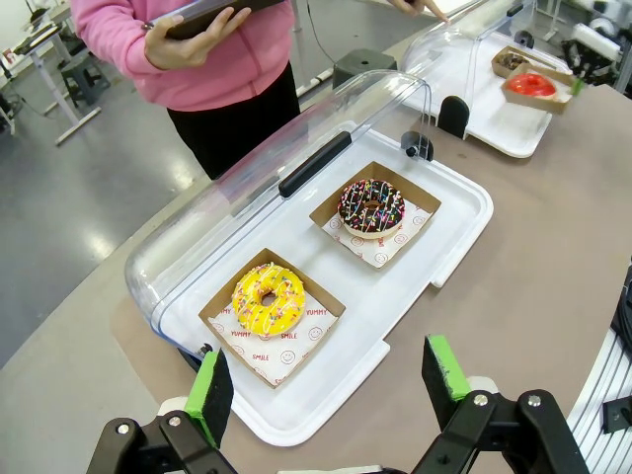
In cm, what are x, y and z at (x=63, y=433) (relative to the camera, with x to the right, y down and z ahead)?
(-113.4, 86.1, 115.6)

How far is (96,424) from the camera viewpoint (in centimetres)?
117.9

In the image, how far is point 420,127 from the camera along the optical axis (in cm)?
49.8

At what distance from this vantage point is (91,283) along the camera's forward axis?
5.090 feet

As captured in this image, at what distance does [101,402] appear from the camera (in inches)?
48.38

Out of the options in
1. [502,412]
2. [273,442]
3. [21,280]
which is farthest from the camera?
[21,280]

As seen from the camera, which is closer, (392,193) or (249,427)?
(249,427)

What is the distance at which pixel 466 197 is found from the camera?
509mm

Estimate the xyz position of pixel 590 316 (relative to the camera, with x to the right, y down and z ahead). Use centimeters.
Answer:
(39.2, 10.6, 39.7)

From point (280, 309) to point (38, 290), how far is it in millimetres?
1956

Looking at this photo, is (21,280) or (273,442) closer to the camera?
(273,442)

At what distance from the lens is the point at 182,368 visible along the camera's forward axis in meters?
0.440

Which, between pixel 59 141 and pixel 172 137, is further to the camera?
pixel 59 141

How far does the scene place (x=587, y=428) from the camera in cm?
42.7

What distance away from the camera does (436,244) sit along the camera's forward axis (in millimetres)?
482

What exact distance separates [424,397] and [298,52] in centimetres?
258.0

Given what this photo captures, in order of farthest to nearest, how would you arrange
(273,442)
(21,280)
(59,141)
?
(59,141) → (21,280) → (273,442)

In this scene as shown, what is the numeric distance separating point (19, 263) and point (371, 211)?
92.56 inches

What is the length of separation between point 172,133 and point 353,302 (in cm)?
211.0

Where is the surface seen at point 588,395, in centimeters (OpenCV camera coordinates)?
(48.2, 27.2, 45.8)

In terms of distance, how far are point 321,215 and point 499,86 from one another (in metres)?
0.522

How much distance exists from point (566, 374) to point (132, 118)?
280.9cm

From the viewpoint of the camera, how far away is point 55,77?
309.4 centimetres
